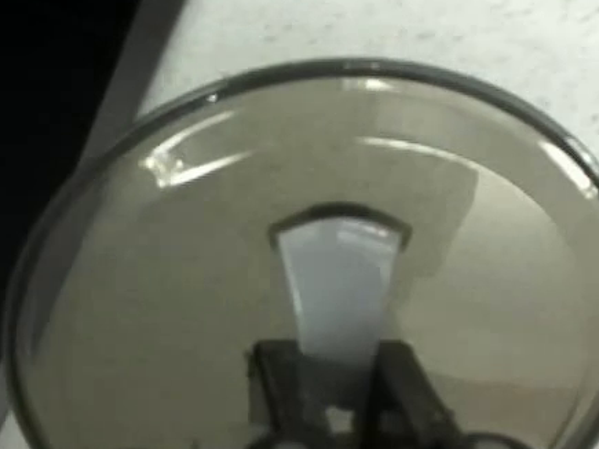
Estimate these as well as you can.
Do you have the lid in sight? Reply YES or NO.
YES
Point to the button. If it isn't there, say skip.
skip
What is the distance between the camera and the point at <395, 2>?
around 25.3 cm
